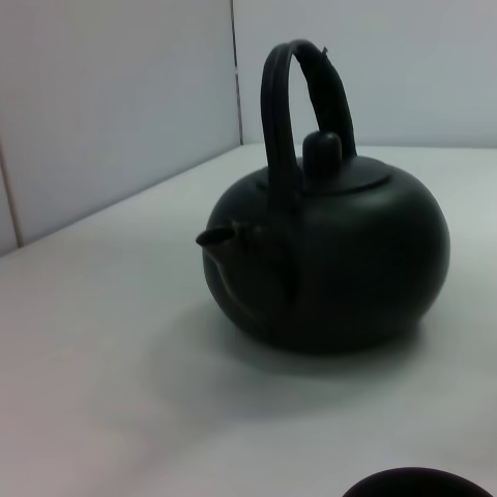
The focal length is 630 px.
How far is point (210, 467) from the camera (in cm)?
25.8
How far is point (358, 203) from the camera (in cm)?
30.4
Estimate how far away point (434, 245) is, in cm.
32.0
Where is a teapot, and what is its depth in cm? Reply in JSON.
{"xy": [329, 260], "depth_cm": 29.3}
